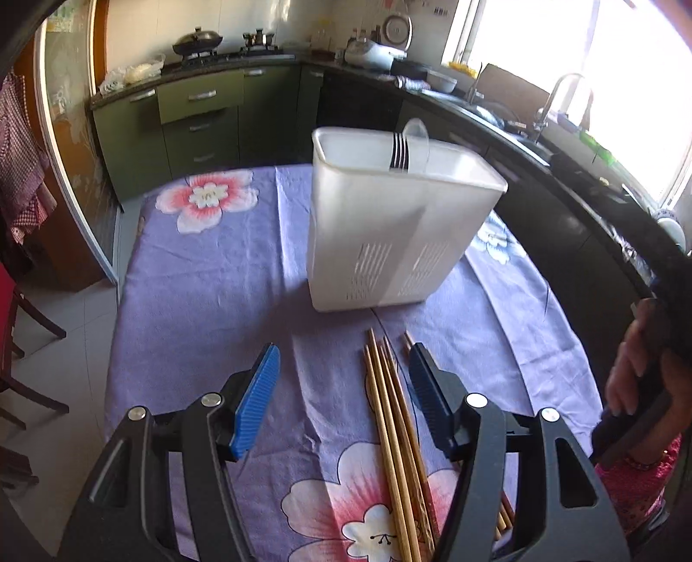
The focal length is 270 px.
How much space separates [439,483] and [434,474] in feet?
0.04

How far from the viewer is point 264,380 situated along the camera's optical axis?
0.314 ft

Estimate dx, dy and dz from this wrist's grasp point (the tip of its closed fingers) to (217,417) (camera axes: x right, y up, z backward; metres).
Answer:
(-0.039, -0.007, 0.063)

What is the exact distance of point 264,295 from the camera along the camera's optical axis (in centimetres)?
26.0

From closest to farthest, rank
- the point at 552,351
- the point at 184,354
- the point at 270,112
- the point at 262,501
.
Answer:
the point at 262,501 → the point at 184,354 → the point at 552,351 → the point at 270,112

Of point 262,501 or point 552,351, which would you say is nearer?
point 262,501

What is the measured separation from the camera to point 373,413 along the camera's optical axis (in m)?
0.21

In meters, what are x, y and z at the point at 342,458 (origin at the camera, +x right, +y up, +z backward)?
(-0.001, -0.139, -0.179)

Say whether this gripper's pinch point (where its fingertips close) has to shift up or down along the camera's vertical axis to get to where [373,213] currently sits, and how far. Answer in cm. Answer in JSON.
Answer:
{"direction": "up", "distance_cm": 7.8}

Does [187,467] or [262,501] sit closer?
[187,467]

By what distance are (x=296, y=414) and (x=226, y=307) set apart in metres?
0.12

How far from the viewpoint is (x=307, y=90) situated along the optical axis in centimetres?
127.0

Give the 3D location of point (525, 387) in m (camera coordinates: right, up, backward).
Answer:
(0.207, -0.120, -0.235)

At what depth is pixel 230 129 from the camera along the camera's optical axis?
4.309 feet

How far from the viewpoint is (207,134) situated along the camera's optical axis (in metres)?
1.25

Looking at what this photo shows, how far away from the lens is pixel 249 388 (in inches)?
3.28

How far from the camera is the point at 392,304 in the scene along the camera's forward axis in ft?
0.91

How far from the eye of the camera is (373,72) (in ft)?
3.28

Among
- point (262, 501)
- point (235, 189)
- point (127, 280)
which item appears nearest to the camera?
point (262, 501)

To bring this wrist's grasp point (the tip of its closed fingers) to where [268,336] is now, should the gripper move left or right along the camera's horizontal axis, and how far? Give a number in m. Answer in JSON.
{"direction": "left", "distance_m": 0.069}

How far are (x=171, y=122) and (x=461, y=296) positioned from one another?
1.60 metres

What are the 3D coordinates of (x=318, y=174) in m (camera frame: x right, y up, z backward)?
(-0.015, 0.064, -0.147)

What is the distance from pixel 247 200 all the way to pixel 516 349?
405mm

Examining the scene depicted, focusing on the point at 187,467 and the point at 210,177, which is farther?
the point at 210,177

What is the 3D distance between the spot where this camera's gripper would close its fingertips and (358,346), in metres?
0.12

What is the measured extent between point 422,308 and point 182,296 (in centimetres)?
25.7

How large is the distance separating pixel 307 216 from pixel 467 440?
0.32 meters
